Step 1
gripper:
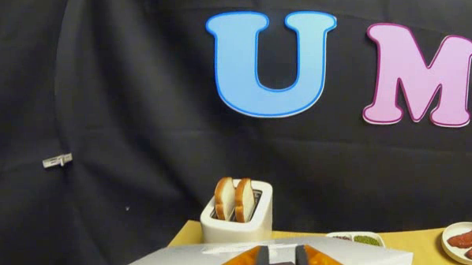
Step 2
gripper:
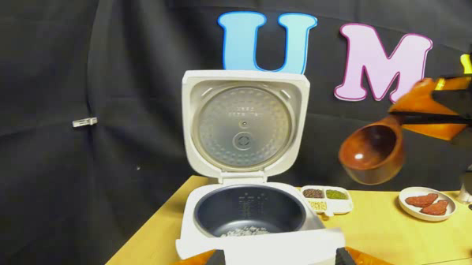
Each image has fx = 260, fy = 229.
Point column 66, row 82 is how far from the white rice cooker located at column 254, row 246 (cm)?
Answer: 83.1
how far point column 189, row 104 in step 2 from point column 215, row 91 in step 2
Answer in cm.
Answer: 5.4
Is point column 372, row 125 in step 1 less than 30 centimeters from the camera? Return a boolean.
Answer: false
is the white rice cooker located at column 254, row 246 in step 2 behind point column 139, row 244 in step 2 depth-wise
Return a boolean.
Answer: false
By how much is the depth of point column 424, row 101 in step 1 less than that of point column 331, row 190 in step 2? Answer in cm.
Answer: 23.1
